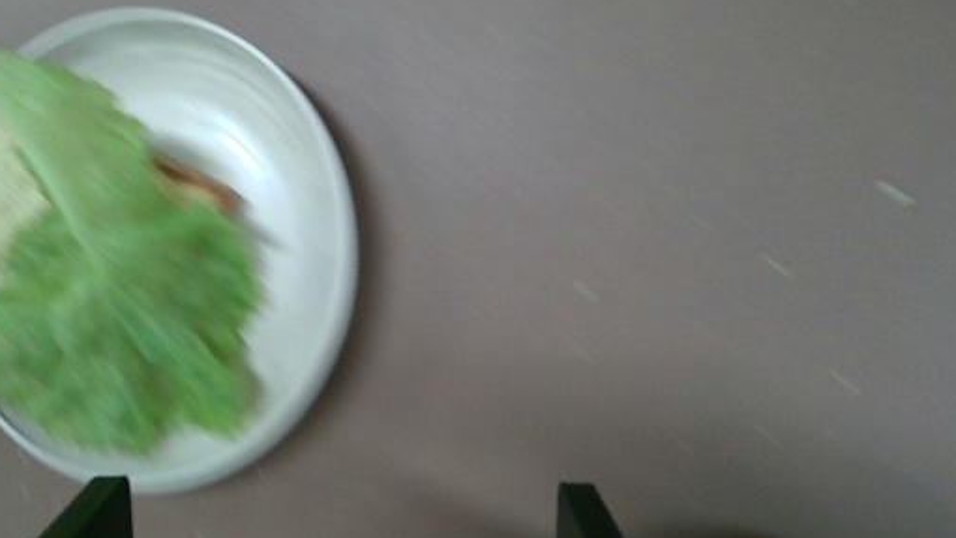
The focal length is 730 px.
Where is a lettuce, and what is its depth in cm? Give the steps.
Pixel: (117, 313)
Opposite edges: (102, 87), (121, 450)
Apparent span = sqrt((121 - 102)^2 + (450 - 87)^2) = 363 px
Actual span: about 15.6 cm
Depth = focal length * actual span / apparent span = 730 * 15.6 / 363 = 31.4 cm
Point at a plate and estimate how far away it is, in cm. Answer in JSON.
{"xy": [220, 109], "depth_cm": 31.3}
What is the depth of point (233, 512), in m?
0.32
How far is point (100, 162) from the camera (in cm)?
28.9
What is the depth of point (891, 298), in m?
0.25
